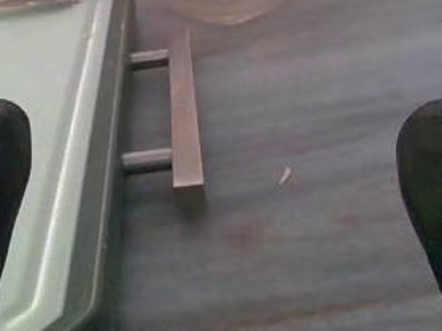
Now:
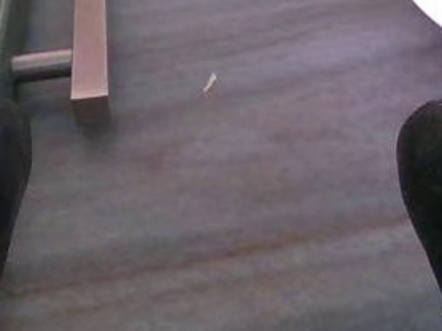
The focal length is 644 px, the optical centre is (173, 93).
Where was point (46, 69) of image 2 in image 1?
[150, 163]
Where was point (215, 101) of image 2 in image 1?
[291, 189]
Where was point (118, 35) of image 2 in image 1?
[206, 137]
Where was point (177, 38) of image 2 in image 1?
[256, 140]
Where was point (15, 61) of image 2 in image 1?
[125, 157]
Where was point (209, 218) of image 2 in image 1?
[290, 285]
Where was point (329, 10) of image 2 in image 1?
[388, 114]
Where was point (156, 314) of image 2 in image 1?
out of view
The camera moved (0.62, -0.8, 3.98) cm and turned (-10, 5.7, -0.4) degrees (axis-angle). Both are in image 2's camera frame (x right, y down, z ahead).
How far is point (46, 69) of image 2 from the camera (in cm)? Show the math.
Match in image 1: (150, 163)
Lens distortion: small
With the camera's turn undone = (150, 163) rotated by (10, -5.7, 0.4) degrees = (85, 50)
Parallax in x = 85 − 46 = 39 px
Pixels from centre = 85 − 173 = -88 px
Depth = (focal length × move right − pixels from centre × move ahead) ÷ parallax = (644 × 0.62 − (-88) × 3.98) ÷ 39 = (399.28 − (-350.24)) ÷ 39 = 749.52 ÷ 39 = 19.2 cm
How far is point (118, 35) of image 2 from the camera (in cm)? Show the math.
Match in image 1: (206, 137)
Lens distortion: small
With the camera's turn undone = (206, 137) rotated by (10, -5.7, 0.4) degrees = (142, 24)
Parallax in x = 142 − 118 = 24 px
Pixels from centre = 142 − 173 = -31 px
Depth = (focal length × move right − pixels from centre × move ahead) ÷ parallax = (644 × 0.62 − (-31) × 3.98) ÷ 24 = (399.28 − (-123.38)) ÷ 24 = 522.66 ÷ 24 = 21.8 cm
